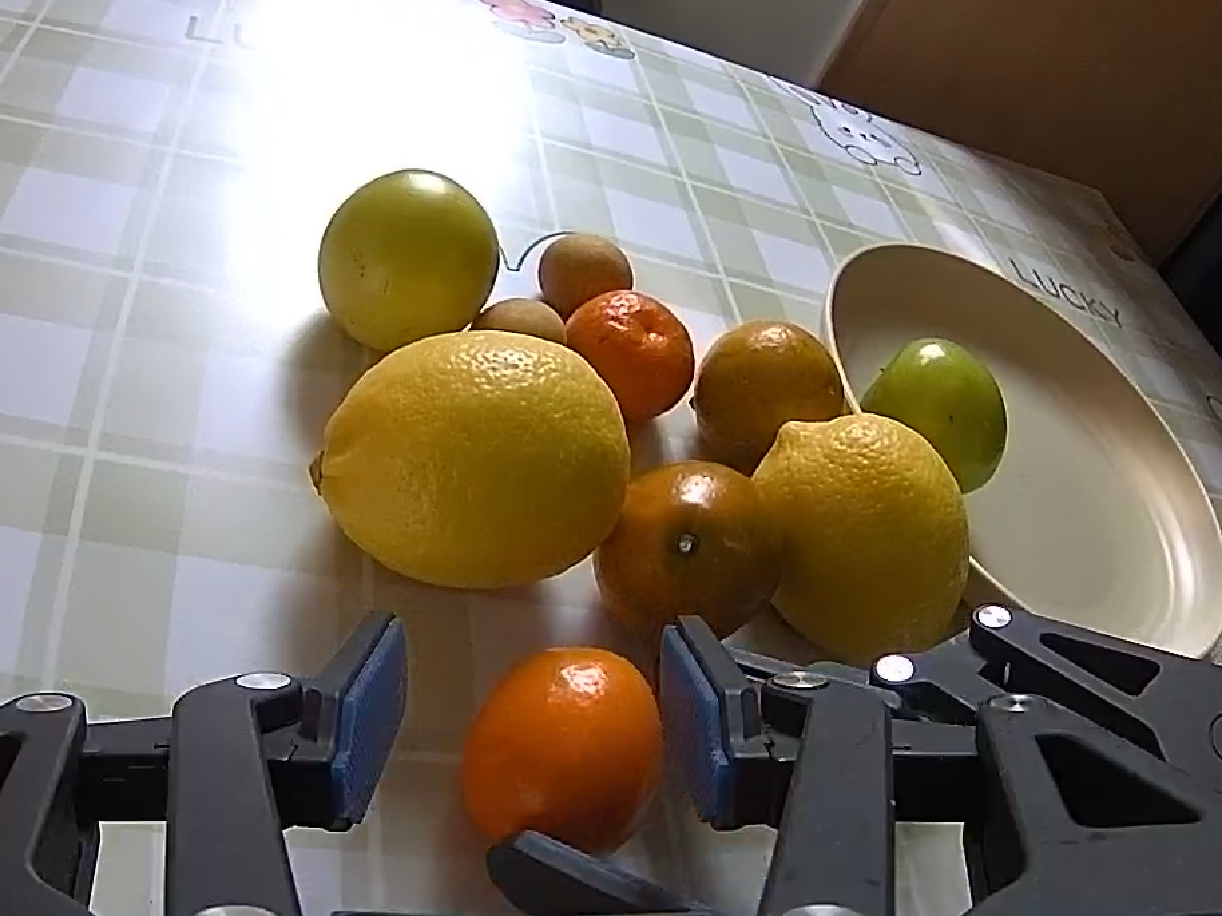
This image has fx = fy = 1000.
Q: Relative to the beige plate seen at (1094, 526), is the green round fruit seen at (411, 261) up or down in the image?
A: Up.
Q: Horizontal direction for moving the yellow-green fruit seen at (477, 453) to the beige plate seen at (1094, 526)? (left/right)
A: Right.
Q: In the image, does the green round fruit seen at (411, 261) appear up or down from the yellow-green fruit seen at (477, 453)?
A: Up.
